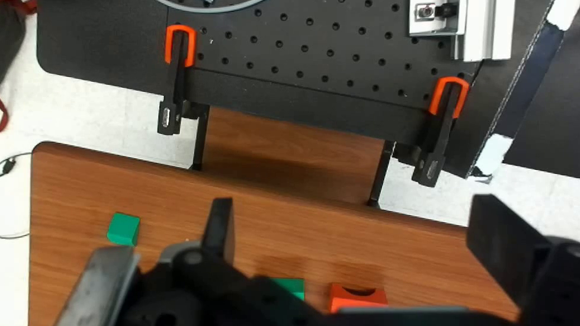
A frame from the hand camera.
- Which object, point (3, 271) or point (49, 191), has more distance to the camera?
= point (3, 271)
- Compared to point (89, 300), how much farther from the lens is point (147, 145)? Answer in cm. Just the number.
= 113.8
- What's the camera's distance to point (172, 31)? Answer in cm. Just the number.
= 42.1
